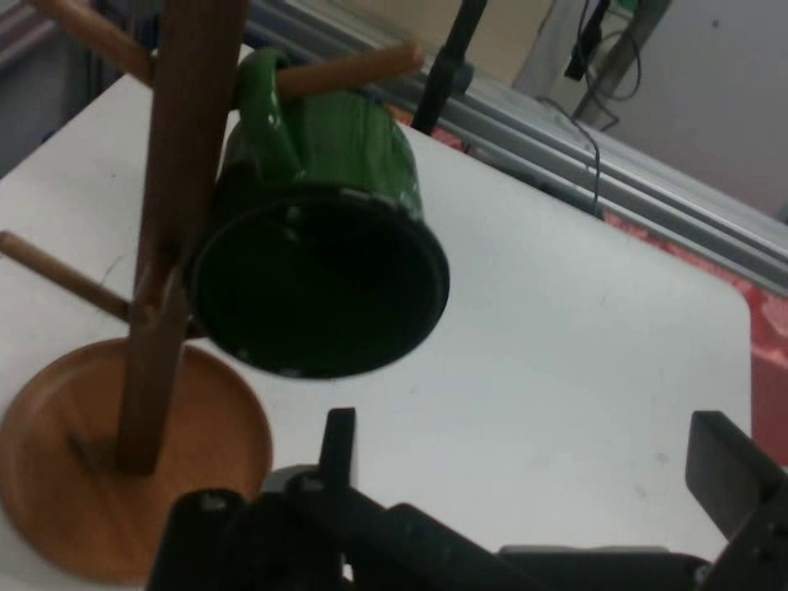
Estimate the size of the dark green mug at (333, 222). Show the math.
Real size ≈ 11.0 cm
Opposite edges: (296, 376), (364, 97)
Apparent size = √((364 - 296)² + (376 - 97)²) = 287 px
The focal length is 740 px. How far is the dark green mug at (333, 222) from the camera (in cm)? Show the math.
Depth = focal length · real size / apparent size = 740 · 11.0 / 287 = 28.4 cm
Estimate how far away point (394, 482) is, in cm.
49.5
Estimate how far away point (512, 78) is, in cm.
95.9
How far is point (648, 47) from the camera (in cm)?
104.1
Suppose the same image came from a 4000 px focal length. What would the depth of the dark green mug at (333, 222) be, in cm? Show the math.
Depth = focal length · real size / apparent size = 4000 · 11.0 / 287 = 153.3 cm
